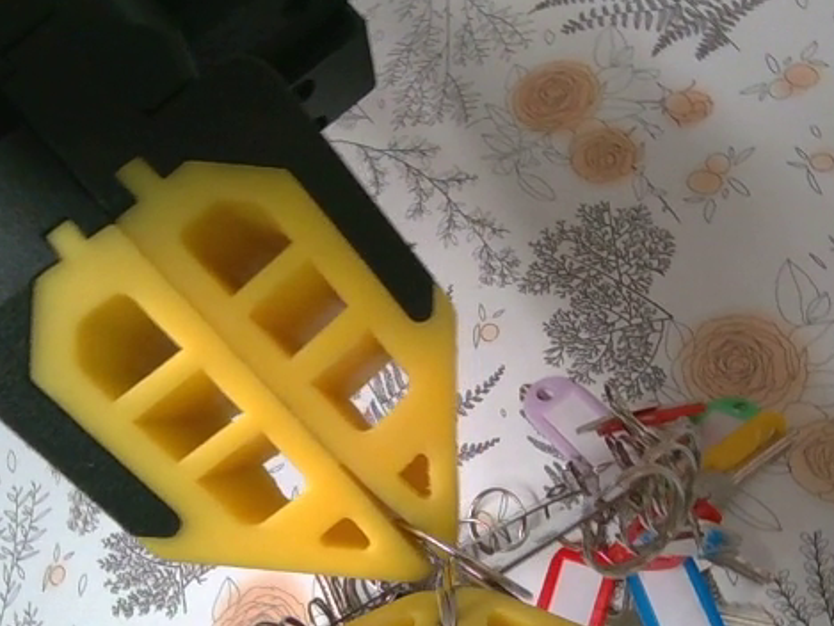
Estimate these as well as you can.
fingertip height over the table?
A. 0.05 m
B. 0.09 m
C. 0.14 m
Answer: C. 0.14 m
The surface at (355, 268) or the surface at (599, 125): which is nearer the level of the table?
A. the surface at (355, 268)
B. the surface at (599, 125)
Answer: B. the surface at (599, 125)
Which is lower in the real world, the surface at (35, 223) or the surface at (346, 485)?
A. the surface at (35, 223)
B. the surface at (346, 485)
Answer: B. the surface at (346, 485)
